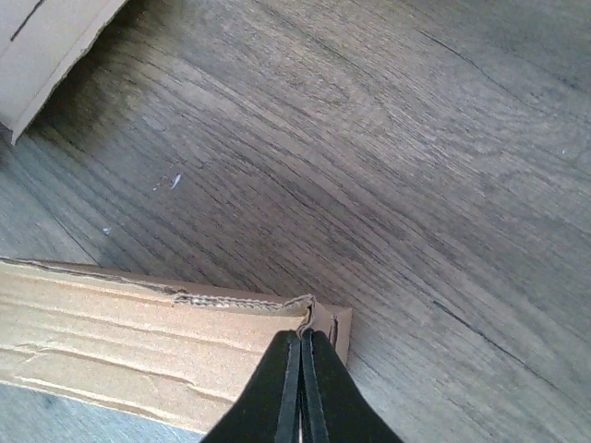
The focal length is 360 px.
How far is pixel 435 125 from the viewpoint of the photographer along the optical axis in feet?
0.753

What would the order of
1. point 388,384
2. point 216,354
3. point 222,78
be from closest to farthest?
point 216,354 → point 388,384 → point 222,78

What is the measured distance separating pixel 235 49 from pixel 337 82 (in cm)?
8.4

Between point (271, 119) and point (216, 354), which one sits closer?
point (216, 354)

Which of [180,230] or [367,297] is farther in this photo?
[180,230]

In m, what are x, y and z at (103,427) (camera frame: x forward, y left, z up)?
(0.237, 0.126, -0.137)

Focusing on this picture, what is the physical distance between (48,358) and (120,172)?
155mm

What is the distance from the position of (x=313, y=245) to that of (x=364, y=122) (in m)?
0.089

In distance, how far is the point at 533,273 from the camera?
203mm

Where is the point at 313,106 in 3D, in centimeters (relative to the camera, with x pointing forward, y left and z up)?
(24.8, -1.4, 7.9)

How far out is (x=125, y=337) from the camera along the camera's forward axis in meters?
0.144

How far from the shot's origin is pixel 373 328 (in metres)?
0.215

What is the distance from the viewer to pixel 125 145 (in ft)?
0.897

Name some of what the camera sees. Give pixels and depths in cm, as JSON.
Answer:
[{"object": "paper box", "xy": [112, 342], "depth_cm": 14.5}]

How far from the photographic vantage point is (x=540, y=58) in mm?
224

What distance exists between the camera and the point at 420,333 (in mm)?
209

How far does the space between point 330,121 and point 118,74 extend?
178mm

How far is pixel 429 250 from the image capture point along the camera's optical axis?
0.710 ft
